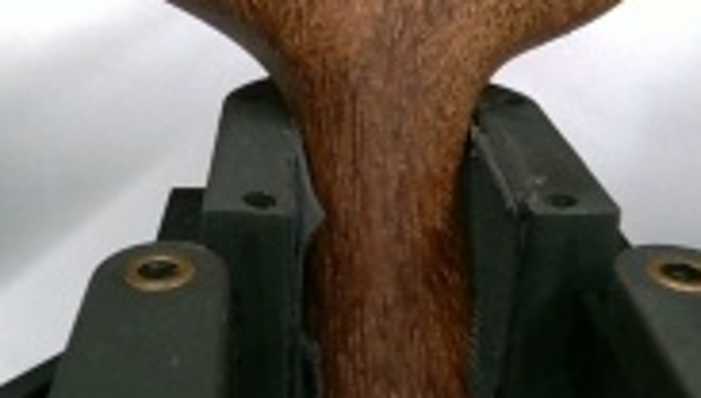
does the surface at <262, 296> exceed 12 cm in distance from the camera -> no
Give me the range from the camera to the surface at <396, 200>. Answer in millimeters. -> The depth is 85 mm.
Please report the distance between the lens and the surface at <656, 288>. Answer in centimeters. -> The depth is 7.1 cm.
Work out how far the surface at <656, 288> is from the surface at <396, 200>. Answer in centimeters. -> Looks like 2.6 cm.
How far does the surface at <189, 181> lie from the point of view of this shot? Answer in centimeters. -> 28.8 cm or so.
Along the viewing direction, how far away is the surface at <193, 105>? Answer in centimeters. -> Close to 31.5 cm.
